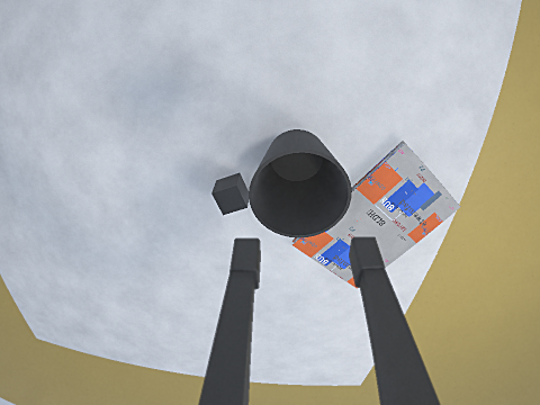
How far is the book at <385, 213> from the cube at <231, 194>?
0.180 m
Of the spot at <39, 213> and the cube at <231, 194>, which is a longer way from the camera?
the spot at <39, 213>
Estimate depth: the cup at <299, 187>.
0.357 m
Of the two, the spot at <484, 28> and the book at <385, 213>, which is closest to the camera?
the spot at <484, 28>
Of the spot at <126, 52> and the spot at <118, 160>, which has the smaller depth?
the spot at <126, 52>
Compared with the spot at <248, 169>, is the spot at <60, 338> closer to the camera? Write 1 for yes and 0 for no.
0
